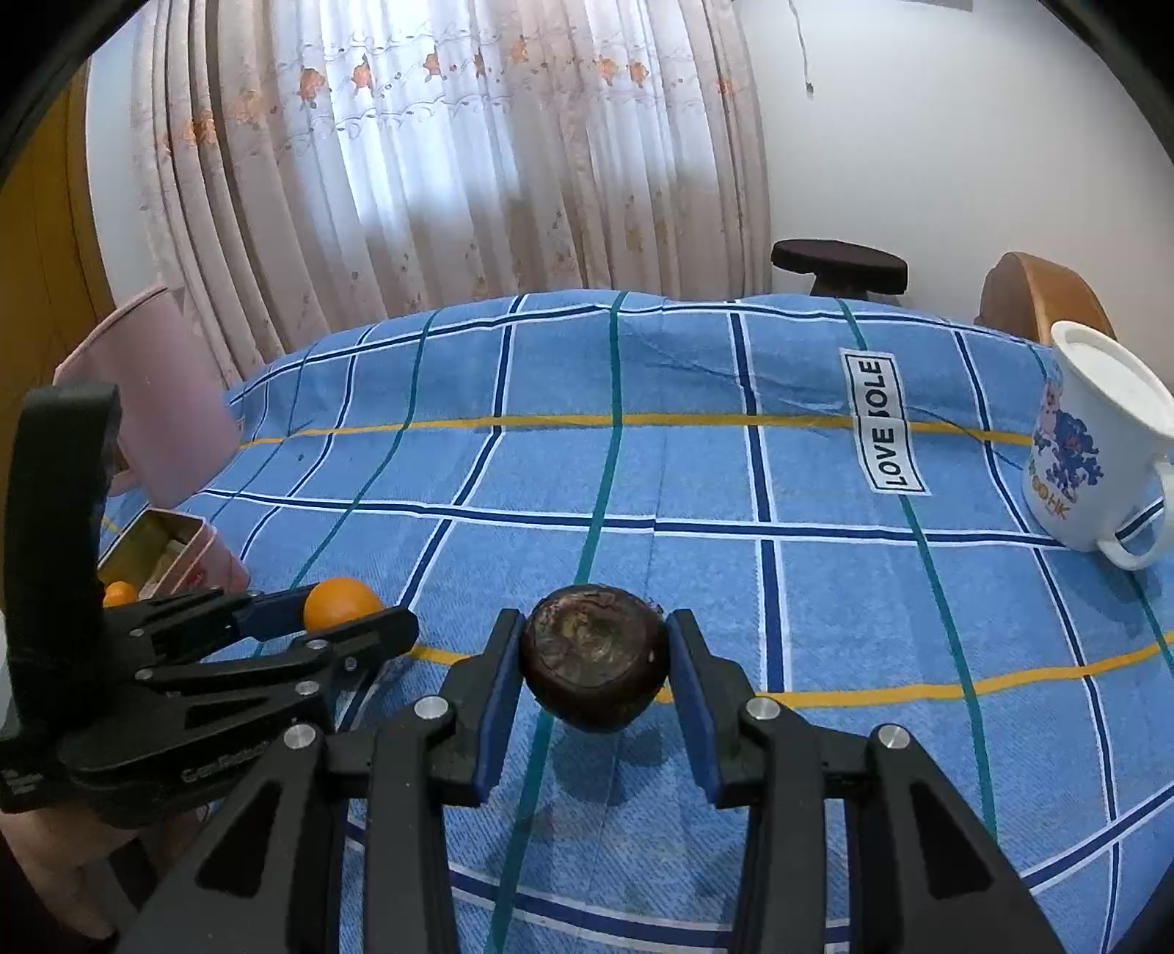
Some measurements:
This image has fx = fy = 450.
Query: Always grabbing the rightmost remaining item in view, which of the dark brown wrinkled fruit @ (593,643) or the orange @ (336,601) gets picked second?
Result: the orange
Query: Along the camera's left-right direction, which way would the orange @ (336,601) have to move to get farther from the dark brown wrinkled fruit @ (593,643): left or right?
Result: left
